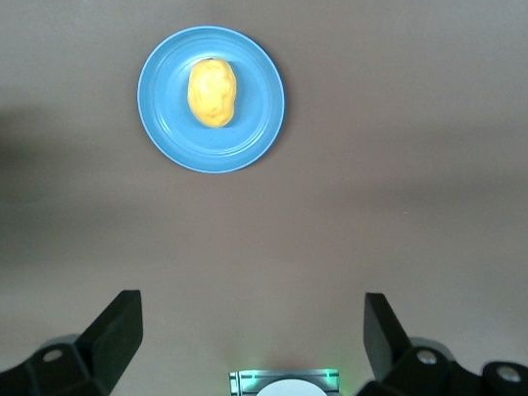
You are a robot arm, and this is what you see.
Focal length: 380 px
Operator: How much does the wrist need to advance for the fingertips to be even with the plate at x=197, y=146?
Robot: The plate at x=197, y=146 lies ahead of the gripper tips, along the gripper axis, by 39 centimeters.
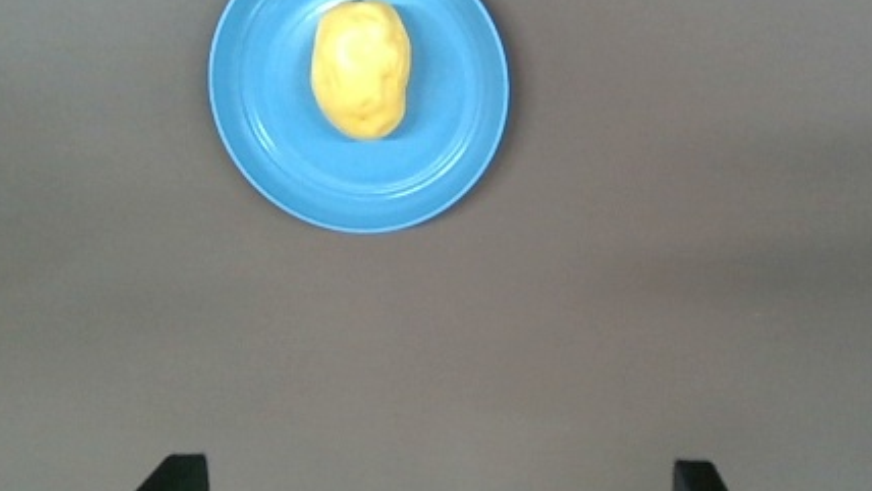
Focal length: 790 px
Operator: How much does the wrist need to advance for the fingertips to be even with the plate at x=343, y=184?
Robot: The plate at x=343, y=184 lies ahead of the gripper tips, along the gripper axis, by 40 centimeters.
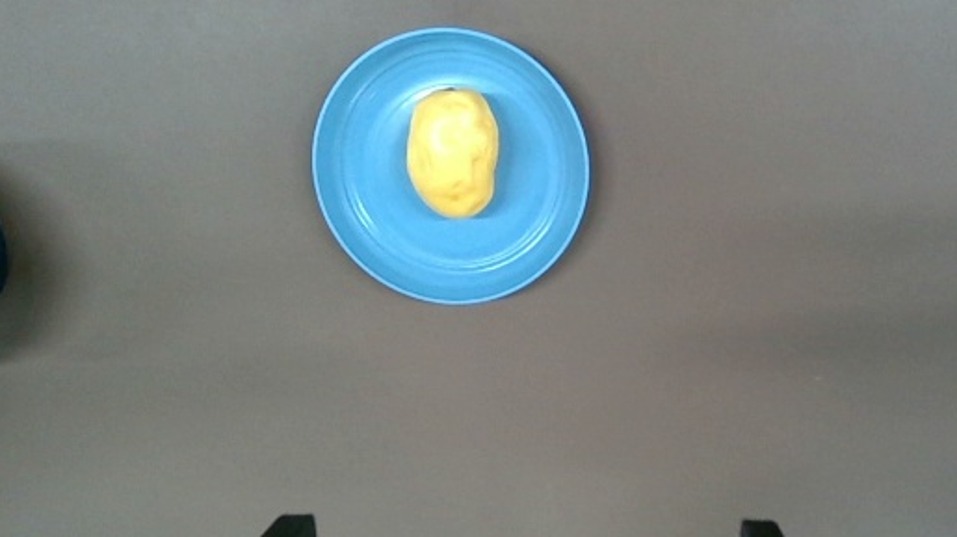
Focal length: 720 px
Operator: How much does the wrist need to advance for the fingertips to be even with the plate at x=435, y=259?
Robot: The plate at x=435, y=259 lies ahead of the gripper tips, along the gripper axis, by 39 centimeters.
